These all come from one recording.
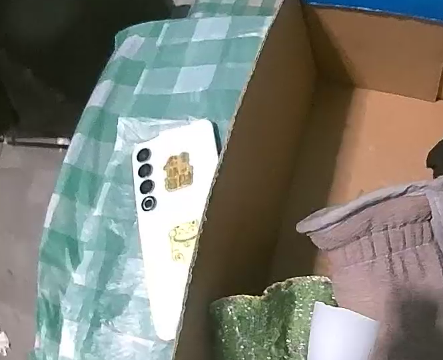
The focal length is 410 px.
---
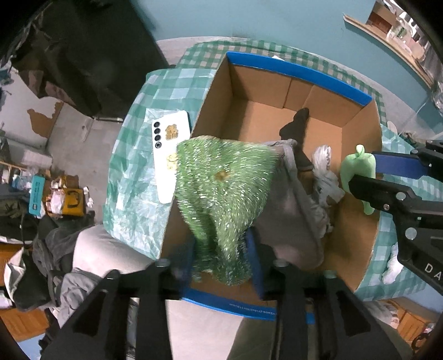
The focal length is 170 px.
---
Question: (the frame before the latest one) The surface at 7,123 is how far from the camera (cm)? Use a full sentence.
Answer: The surface at 7,123 appears at a camera distance of 103.6 cm.

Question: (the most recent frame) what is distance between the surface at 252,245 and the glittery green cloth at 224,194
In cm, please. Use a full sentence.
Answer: As the crow flies, the surface at 252,245 to the glittery green cloth at 224,194 is 3.7 cm.

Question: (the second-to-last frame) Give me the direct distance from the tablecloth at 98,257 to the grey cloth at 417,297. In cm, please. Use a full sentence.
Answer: From the tablecloth at 98,257 to the grey cloth at 417,297 it is 24.7 cm.

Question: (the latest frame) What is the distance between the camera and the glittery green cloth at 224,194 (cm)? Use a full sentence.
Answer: Measured from the camera, the glittery green cloth at 224,194 is 11.0 cm away.

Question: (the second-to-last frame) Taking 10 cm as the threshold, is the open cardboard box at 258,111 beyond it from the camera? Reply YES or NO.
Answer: YES

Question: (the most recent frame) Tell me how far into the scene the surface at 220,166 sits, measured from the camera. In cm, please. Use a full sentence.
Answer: The z-distance from the camera to the surface at 220,166 is 11.3 cm.

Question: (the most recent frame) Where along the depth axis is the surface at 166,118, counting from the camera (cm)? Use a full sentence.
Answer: The surface at 166,118 lies at roughly 29.3 cm from the camera.

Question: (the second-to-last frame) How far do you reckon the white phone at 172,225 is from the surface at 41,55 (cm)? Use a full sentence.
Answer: The straight-line distance between the white phone at 172,225 and the surface at 41,55 is 73.1 cm.

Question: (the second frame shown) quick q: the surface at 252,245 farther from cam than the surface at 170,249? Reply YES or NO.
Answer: NO

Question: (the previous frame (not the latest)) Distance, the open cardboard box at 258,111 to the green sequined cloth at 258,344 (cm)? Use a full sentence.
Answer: The direct distance between the open cardboard box at 258,111 and the green sequined cloth at 258,344 works out to 12.2 cm.

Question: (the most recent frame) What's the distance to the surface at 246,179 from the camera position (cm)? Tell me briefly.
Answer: The surface at 246,179 is at a depth of 10.9 cm.

